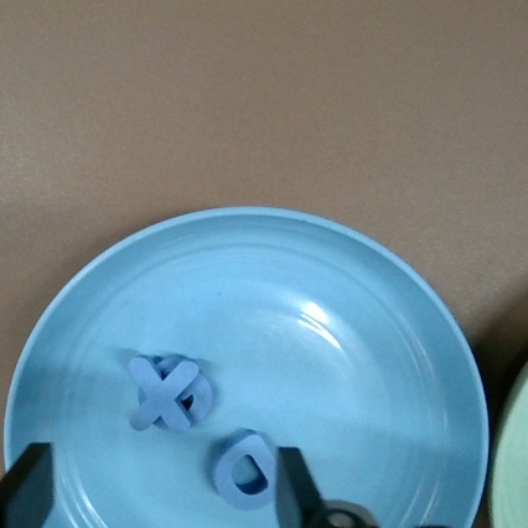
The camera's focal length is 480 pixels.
Point to the blue plate, then give the depth in centimetres. If something is missing from the image, reply 'skip'.

column 389, row 315, 20.2 centimetres

